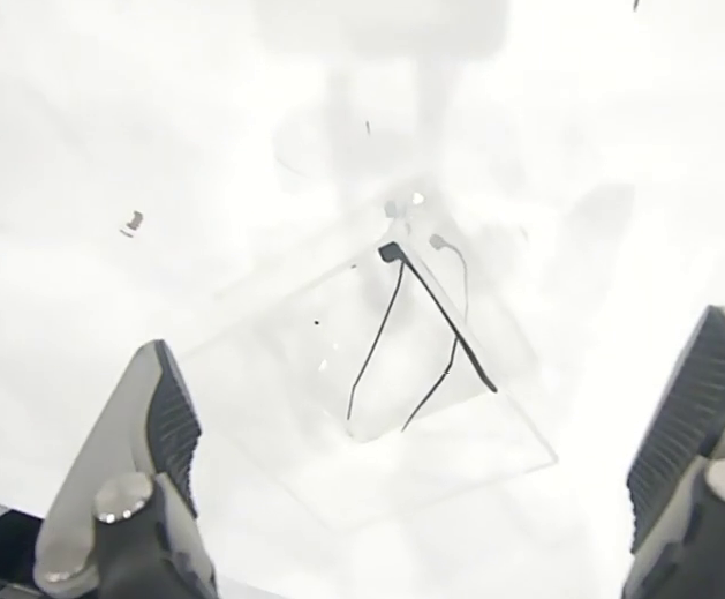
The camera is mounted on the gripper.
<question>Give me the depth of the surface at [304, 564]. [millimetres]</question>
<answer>Approximately 281 millimeters</answer>
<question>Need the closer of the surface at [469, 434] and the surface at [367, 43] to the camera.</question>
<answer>The surface at [367, 43]</answer>
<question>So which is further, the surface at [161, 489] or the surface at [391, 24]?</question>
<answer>The surface at [391, 24]</answer>
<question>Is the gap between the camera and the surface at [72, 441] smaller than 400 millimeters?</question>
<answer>Yep</answer>
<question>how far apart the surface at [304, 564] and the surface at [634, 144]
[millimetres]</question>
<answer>Approximately 260 millimeters</answer>
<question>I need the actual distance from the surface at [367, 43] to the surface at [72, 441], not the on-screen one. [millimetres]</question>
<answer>Approximately 224 millimeters</answer>
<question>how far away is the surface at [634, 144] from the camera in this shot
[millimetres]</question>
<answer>Approximately 140 millimeters</answer>
